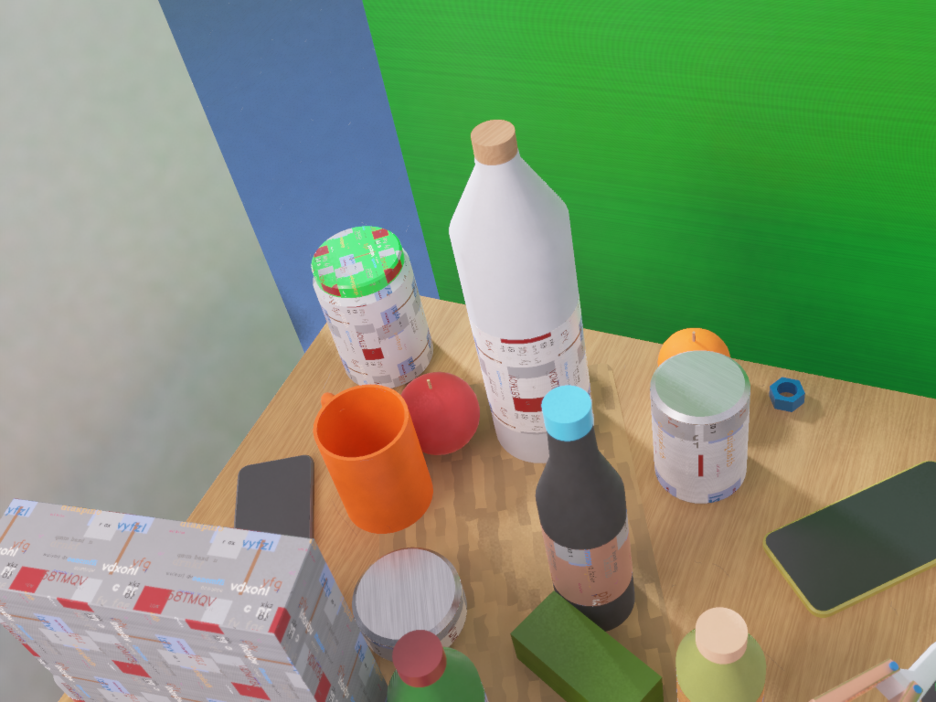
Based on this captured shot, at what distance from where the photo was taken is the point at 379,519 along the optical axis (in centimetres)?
83.9

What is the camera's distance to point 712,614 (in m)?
0.609

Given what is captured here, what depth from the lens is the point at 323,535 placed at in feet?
2.836

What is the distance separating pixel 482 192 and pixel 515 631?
31.3cm

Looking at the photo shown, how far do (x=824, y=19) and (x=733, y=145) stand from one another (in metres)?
0.152

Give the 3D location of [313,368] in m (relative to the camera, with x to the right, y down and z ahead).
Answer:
(-0.153, 0.018, 1.003)

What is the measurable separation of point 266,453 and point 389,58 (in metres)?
0.424

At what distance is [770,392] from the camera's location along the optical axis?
880mm

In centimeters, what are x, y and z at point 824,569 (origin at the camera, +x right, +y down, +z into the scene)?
(26.5, 16.2, 75.8)

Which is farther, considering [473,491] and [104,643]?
[473,491]

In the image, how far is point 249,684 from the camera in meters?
0.569

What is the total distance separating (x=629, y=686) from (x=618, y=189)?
0.533 meters

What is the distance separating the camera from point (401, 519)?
33.26 inches

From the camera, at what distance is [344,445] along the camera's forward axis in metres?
0.863

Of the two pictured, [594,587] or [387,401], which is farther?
[387,401]

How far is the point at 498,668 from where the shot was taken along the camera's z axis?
0.755 m

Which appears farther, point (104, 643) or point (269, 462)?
point (269, 462)
